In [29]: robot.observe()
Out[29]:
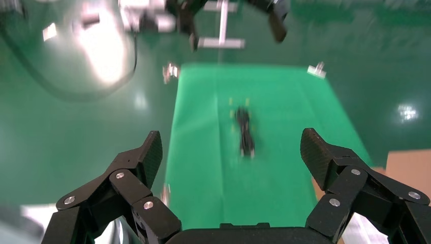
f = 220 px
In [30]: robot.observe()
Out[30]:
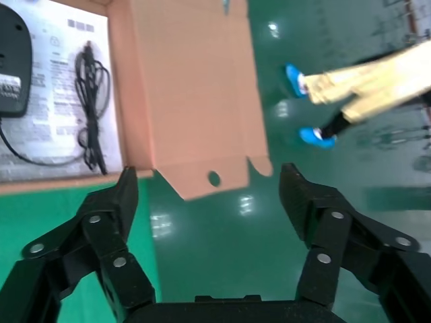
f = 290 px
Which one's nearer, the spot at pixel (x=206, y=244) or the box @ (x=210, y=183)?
box @ (x=210, y=183)

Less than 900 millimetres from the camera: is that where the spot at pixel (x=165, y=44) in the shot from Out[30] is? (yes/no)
Yes

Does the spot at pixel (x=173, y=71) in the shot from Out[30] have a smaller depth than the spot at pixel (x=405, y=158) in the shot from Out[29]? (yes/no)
Yes

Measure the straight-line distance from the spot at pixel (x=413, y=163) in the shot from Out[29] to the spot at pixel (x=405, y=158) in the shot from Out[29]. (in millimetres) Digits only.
21

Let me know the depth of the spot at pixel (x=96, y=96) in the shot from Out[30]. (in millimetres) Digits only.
360

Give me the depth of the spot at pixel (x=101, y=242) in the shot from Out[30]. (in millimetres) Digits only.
93

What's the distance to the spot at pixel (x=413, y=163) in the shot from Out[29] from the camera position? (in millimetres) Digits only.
563

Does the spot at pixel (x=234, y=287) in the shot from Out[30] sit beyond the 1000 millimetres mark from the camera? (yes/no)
No

